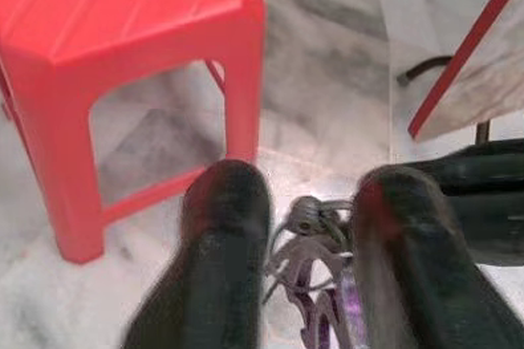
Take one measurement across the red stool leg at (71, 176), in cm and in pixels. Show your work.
Actual size ≈ 7.0 cm
Edge pixels: (40, 184), (96, 170)
Size in pixels = √((96 - 40)² + (184 - 170)²) = 58 px
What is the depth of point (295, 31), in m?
1.10
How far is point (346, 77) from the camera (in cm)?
107.5
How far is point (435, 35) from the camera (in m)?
1.16
